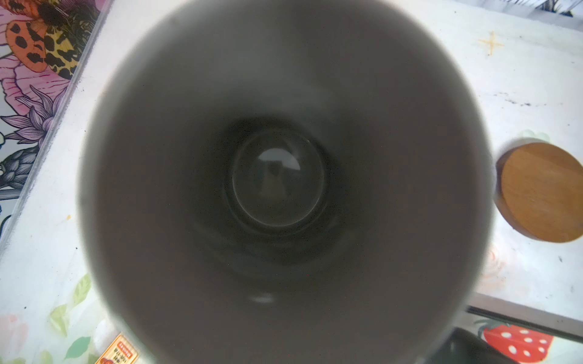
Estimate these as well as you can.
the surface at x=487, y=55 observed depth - 278 mm
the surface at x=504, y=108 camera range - 265 mm
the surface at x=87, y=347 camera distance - 216 mm
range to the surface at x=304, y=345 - 59 mm
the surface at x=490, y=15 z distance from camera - 289 mm
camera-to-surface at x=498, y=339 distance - 217 mm
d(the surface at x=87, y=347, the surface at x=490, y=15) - 634 mm
